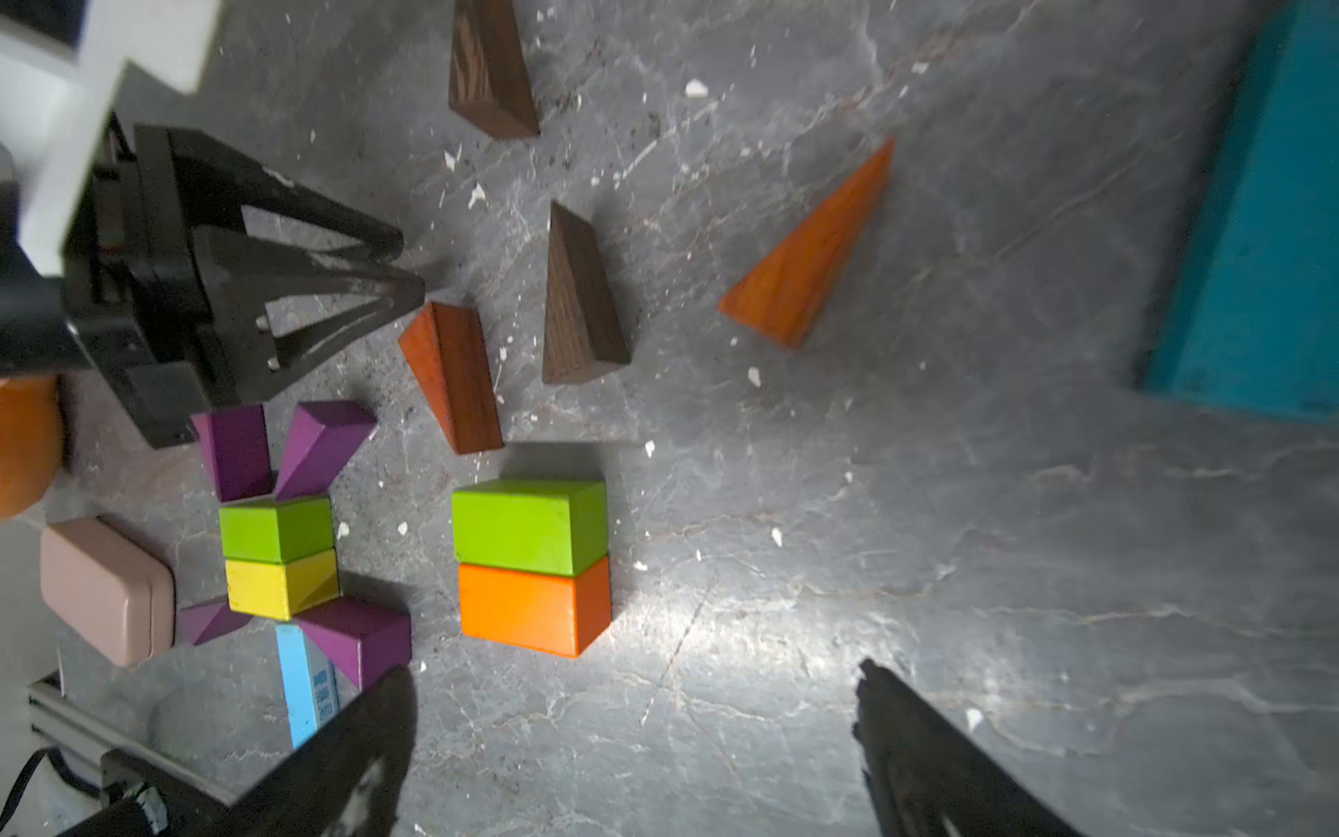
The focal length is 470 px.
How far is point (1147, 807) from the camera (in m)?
0.137
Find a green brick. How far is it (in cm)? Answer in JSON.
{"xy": [527, 524], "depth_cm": 18.7}
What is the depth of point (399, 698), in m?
0.088
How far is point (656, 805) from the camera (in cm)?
20.4
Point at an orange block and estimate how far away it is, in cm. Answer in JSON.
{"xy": [537, 612], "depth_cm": 18.7}
